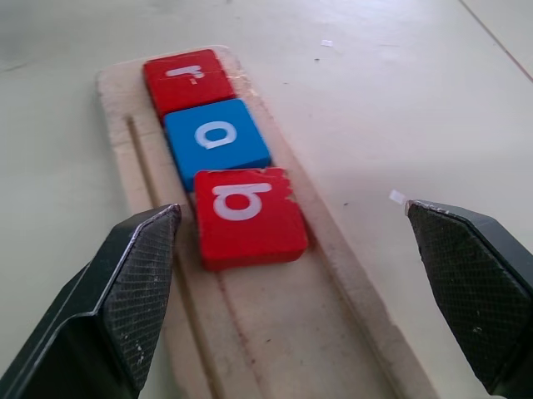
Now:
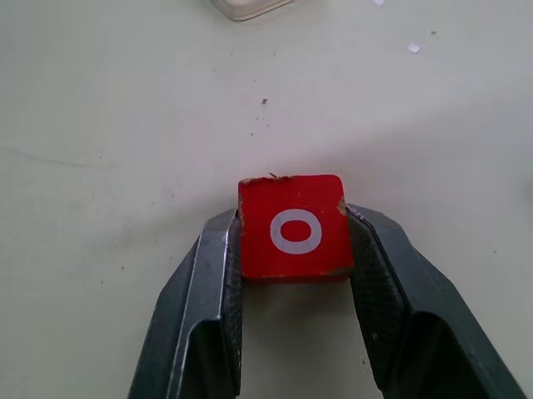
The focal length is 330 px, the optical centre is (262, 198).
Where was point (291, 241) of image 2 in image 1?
moved
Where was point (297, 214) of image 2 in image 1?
moved
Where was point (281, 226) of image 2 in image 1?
moved
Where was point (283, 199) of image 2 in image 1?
moved
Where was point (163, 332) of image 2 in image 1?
on the gripper
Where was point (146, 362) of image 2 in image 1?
on the gripper
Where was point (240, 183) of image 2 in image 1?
moved
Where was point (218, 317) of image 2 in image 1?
on the gripper
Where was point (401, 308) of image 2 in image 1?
on the gripper
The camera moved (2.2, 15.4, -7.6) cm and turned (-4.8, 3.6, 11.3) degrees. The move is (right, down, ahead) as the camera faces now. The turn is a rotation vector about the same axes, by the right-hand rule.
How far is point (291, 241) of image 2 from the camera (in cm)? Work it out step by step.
Same point in image 1: it moved, so can't triangulate
Estimated depth ≈ 9.1 cm
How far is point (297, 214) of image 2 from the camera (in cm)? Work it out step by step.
Same point in image 1: it moved, so can't triangulate
Estimated depth ≈ 9.5 cm
